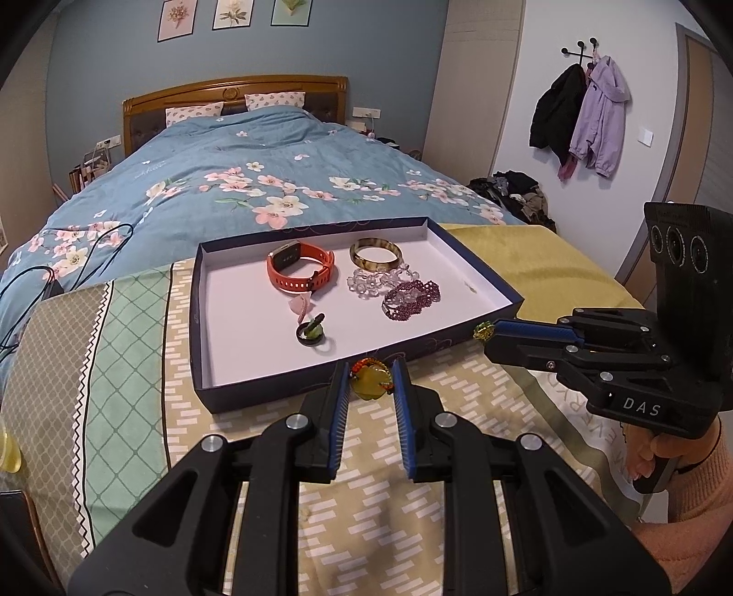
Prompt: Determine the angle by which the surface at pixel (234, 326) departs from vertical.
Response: 90 degrees.

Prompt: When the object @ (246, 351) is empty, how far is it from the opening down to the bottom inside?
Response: 29 millimeters.

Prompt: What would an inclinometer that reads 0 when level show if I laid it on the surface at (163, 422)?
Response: 0 degrees.

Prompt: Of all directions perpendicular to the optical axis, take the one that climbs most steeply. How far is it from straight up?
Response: 40 degrees.

